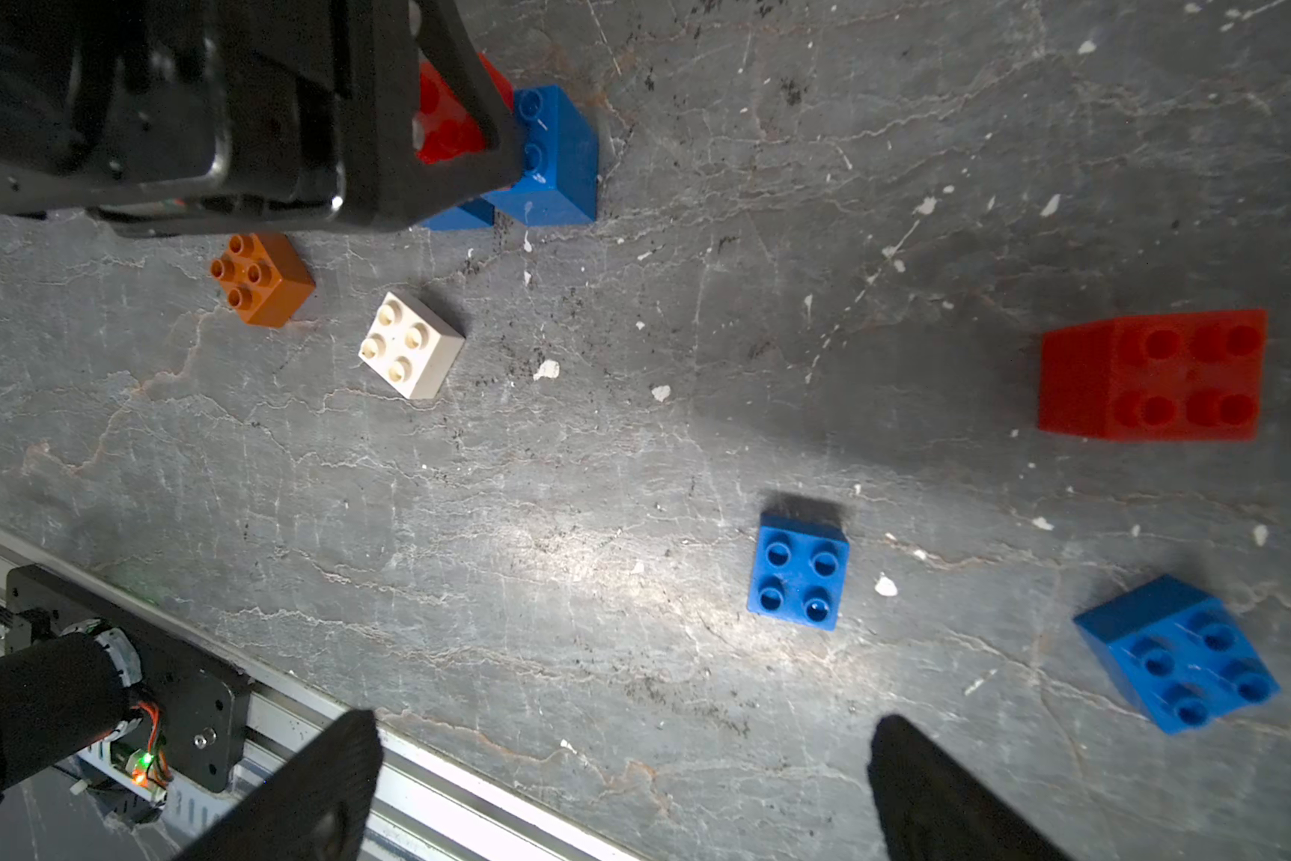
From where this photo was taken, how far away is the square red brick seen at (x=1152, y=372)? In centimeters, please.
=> 13 cm
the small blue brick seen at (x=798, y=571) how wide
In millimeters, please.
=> 31 mm
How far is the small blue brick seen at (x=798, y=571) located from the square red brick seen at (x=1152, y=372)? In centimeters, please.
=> 11 cm
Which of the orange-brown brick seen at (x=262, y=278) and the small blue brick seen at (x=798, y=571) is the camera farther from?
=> The orange-brown brick
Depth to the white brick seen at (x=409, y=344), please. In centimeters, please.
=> 21 cm
